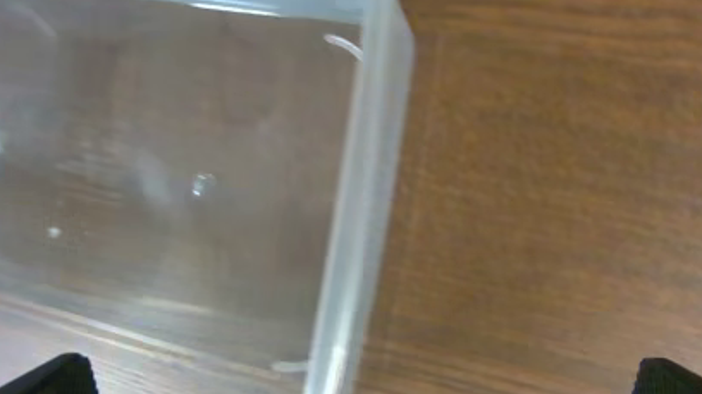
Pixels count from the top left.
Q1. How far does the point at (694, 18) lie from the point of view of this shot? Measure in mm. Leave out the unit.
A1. 203

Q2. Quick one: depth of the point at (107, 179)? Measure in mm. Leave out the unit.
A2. 275

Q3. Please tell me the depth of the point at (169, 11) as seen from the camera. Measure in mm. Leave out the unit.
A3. 261

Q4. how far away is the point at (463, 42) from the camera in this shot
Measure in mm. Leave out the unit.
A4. 226

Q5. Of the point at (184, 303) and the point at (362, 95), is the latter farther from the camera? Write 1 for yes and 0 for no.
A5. 0

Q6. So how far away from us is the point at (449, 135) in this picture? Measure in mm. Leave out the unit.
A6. 229

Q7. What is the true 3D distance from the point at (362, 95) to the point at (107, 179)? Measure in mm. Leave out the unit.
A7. 185

